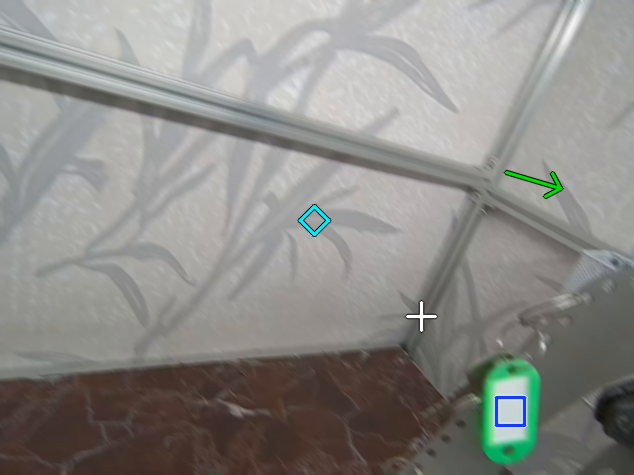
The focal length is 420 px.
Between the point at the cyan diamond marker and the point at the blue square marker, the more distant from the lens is the point at the cyan diamond marker.
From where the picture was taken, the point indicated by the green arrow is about 773 millimetres away.
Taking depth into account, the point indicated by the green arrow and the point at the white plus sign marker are 375 millimetres apart.
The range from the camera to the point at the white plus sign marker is 970 millimetres.
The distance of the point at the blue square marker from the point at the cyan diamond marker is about 570 millimetres.
